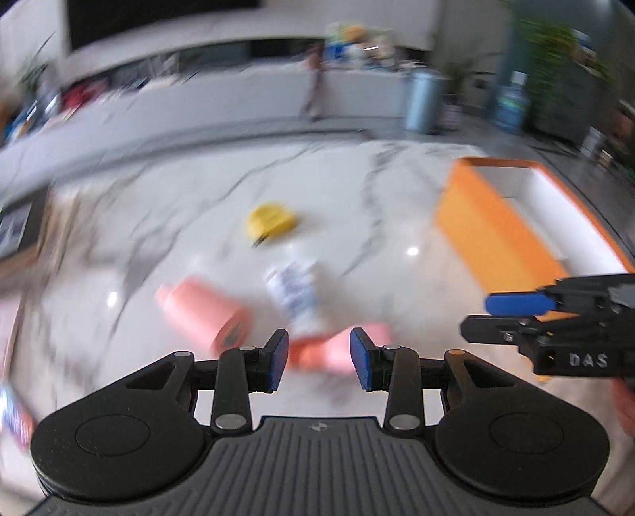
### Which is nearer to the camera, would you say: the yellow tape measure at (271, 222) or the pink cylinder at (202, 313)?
the pink cylinder

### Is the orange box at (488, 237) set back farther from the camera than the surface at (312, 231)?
no

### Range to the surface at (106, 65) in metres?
approx. 1.155 metres

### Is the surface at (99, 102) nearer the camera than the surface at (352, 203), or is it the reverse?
the surface at (352, 203)

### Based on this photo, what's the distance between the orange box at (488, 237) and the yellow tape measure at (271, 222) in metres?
approx. 0.275 metres

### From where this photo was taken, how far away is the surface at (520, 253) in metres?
approx. 0.275 metres

